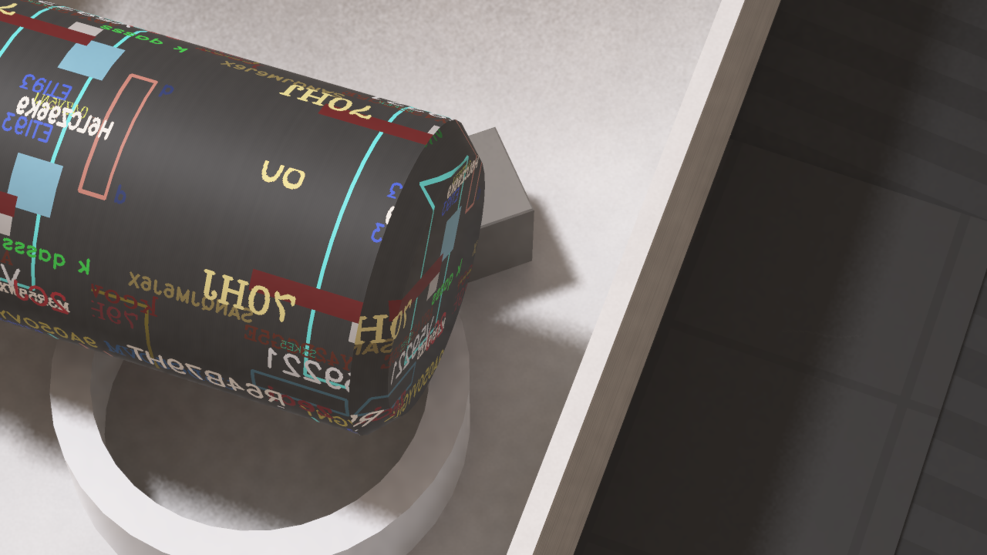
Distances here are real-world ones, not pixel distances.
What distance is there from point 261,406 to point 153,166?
0.310ft

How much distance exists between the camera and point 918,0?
628mm

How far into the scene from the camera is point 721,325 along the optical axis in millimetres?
581

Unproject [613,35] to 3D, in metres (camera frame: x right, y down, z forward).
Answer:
(0.030, -0.061, 0.617)

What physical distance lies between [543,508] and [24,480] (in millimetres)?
142

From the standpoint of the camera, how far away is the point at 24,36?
507 mm

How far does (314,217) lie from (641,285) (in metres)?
0.07

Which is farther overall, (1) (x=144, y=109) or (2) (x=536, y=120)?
(2) (x=536, y=120)

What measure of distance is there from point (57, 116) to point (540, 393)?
13.8 cm

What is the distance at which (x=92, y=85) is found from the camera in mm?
498

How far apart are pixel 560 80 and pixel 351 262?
0.15 metres

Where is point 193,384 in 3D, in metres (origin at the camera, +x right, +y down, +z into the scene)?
(-0.070, 0.025, 0.570)

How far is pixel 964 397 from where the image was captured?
0.57m

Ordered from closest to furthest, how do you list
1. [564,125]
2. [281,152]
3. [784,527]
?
1. [281,152]
2. [784,527]
3. [564,125]

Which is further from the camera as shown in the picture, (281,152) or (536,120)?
(536,120)

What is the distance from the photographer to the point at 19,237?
1.631 ft

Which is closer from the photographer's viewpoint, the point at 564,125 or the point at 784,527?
the point at 784,527

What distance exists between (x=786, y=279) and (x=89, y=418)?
0.559 ft

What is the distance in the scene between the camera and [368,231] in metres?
0.48

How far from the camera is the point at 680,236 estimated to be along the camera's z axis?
56.3 centimetres

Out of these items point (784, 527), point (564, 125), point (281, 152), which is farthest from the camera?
point (564, 125)

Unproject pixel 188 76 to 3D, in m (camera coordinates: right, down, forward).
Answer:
(-0.063, -0.041, 0.502)

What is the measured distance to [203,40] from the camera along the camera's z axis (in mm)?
616
